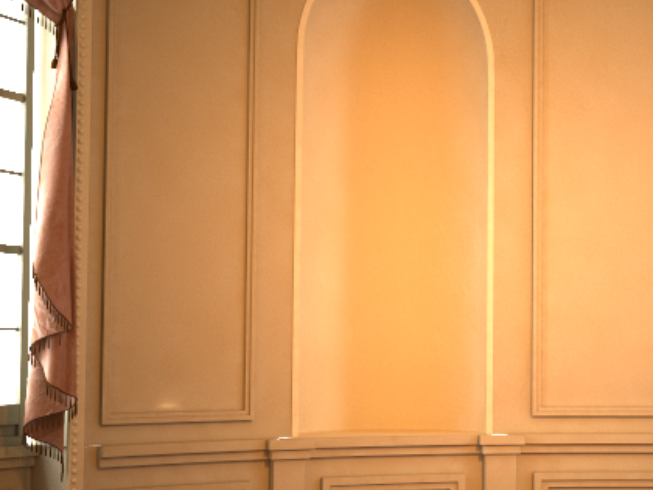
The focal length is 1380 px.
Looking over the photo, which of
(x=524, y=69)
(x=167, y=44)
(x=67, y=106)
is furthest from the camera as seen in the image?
(x=524, y=69)

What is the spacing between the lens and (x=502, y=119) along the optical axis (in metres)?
6.54

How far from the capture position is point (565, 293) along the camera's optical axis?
6.50 meters

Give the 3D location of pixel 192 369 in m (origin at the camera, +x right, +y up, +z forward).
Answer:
(-0.57, -0.53, 5.99)

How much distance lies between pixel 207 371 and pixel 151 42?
4.61 feet

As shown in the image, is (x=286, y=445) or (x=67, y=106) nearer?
(x=67, y=106)

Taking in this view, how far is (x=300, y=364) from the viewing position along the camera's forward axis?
6514mm

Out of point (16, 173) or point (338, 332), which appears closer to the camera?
point (16, 173)

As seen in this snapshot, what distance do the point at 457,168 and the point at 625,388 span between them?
1345 mm

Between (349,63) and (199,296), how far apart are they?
154cm

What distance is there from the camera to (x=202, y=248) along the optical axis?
6.05m

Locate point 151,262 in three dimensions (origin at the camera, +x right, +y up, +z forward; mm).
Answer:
(-721, -74, 5917)

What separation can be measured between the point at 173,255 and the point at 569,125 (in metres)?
2.00

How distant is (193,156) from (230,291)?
603 millimetres

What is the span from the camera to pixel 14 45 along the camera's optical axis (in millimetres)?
5846

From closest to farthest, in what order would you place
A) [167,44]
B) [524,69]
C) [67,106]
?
[67,106], [167,44], [524,69]

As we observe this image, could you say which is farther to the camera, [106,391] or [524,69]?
[524,69]

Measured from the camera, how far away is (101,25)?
19.2ft

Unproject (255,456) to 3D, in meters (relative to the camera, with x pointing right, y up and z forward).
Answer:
(-0.30, -0.92, 6.08)

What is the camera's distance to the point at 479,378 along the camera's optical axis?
21.4ft

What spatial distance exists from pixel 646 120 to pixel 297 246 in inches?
70.5

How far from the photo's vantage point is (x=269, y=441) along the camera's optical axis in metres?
6.05

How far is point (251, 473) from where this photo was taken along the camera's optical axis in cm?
609
